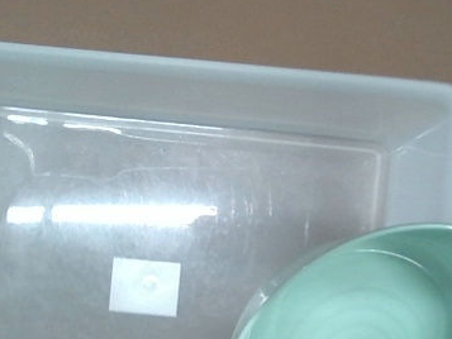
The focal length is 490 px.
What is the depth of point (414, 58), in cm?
32.6
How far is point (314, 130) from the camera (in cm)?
31.4
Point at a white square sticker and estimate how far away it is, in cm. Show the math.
Pixel: (144, 286)
Edge pixels: (112, 284), (177, 290)
Apparent span = sqrt((177 - 112)^2 + (290 - 284)^2) = 65 px
Physical span: about 4.3 cm
Depth = focal length * physical span / apparent span = 490 * 4.3 / 65 = 32.4 cm
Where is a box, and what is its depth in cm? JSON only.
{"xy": [69, 216], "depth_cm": 32.1}
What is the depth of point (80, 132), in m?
0.321
